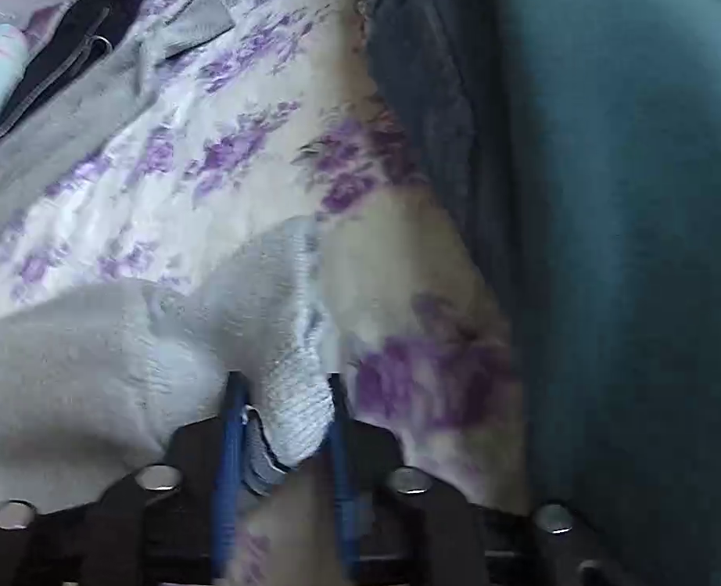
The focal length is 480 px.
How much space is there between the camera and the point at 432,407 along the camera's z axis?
10.7cm

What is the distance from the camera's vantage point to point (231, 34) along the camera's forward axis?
0.29m

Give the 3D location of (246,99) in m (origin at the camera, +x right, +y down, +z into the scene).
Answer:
(-0.056, -0.098, 0.225)

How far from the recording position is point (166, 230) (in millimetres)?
201

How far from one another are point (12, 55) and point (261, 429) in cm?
95.2

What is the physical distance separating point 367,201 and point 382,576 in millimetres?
111

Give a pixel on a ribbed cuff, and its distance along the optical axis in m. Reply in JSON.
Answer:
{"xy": [292, 405], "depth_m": 0.104}

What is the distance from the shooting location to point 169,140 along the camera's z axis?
0.806ft

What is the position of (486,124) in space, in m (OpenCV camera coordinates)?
(0.029, -0.037, 0.100)

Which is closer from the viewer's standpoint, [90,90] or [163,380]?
[163,380]

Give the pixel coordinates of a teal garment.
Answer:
(676, 202)

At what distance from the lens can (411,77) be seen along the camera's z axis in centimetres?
13.4

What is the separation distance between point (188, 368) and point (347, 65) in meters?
0.15

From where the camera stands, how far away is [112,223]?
231 mm

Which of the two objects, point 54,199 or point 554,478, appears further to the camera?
point 54,199

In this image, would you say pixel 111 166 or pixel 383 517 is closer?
pixel 383 517

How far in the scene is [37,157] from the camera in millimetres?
347

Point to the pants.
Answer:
[11, 359]

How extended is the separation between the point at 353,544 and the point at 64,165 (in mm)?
359

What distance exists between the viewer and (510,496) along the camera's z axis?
0.09 metres
